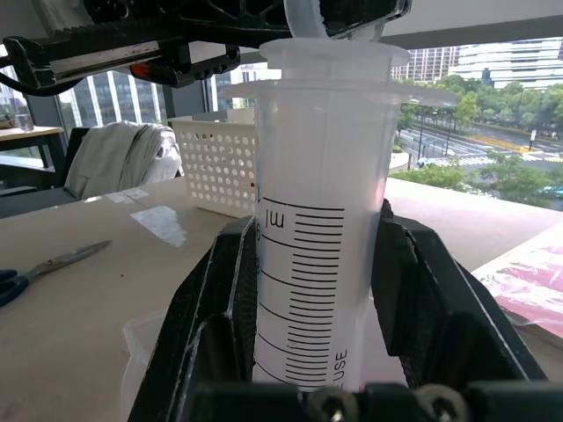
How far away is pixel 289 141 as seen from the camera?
8.3cm

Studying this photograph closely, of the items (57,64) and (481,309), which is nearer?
(481,309)

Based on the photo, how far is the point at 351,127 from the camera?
0.078 metres

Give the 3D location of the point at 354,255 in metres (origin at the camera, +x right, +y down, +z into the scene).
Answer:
(0.019, 0.011, 0.087)

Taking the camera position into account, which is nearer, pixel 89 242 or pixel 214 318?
pixel 214 318

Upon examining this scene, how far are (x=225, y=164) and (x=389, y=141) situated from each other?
14.20 inches

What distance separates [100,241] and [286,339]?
39.0 cm

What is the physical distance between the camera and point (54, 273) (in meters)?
0.355

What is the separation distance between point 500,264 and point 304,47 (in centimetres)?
29.6

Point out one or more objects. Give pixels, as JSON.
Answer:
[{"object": "large clear plastic syringe", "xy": [320, 236]}]

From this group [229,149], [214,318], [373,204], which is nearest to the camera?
[214,318]

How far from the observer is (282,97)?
3.23 inches

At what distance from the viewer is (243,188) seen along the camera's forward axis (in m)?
0.432

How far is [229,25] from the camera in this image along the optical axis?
0.332 feet

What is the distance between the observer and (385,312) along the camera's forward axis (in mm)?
84

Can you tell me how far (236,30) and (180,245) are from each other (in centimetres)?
31.8

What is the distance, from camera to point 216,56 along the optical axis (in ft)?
0.393

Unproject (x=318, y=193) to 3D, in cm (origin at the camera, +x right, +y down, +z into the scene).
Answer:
(1.0, -0.4, 8.2)
